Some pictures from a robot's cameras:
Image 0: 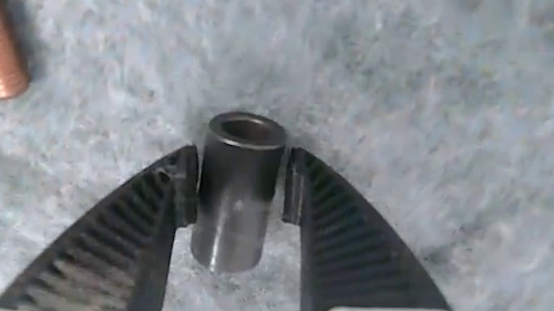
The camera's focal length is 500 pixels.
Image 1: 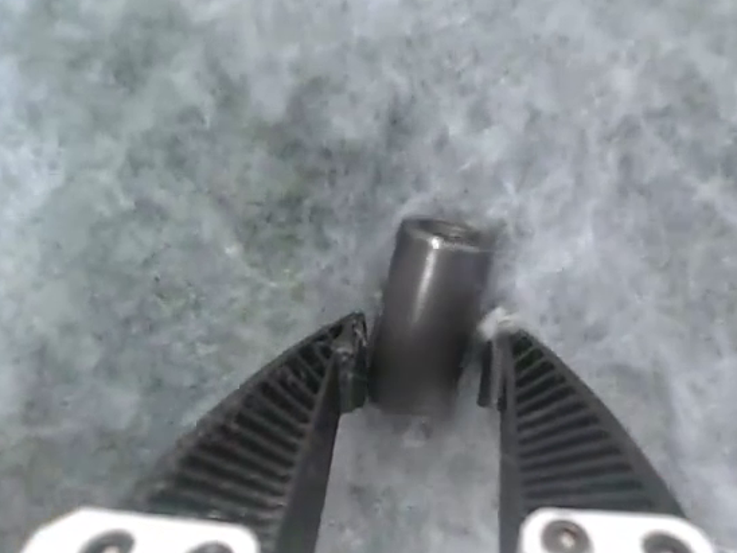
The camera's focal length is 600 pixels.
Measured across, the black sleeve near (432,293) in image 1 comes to 1.9 cm.
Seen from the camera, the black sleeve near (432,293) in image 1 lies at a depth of 11.7 cm.
